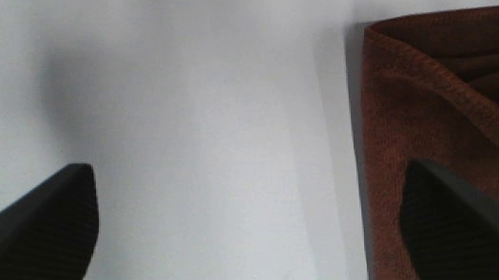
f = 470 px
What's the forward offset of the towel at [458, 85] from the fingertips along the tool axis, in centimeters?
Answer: 10 centimeters
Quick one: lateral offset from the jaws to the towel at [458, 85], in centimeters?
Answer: 10 centimeters to the right
